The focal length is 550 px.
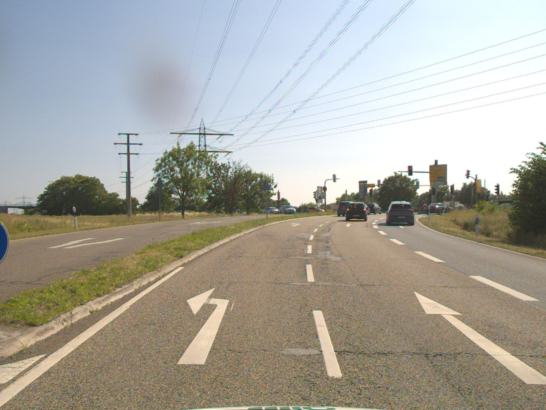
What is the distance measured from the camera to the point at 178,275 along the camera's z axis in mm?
11525

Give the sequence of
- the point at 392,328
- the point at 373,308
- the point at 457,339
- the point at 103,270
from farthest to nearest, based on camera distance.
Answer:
the point at 103,270, the point at 373,308, the point at 392,328, the point at 457,339

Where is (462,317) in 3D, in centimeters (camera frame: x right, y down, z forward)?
(259, 147, 762)

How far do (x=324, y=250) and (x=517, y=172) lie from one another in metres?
12.2

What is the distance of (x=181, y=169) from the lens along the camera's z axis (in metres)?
54.3

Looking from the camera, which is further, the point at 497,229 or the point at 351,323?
the point at 497,229

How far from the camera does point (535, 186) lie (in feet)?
78.2

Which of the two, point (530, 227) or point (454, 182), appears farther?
point (454, 182)

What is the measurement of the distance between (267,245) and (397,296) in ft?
34.4

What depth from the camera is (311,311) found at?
7.84 meters

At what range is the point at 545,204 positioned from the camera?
23.5 m

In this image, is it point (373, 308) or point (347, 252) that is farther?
point (347, 252)

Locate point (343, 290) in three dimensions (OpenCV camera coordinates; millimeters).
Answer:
(1243, 1441, 9829)

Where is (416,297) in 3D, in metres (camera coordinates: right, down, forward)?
(2.36, 1.45, 9.11)

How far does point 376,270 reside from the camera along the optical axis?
12769 millimetres

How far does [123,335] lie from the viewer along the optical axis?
6347mm

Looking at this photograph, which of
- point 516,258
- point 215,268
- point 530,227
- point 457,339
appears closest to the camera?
point 457,339

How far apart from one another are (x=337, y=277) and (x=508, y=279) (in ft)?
11.4

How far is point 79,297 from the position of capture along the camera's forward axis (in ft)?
26.2

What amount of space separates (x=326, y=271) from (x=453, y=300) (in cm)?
404

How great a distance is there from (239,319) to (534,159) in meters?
21.8

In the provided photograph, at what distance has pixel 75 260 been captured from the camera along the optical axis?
14177mm

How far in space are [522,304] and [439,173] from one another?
234 feet
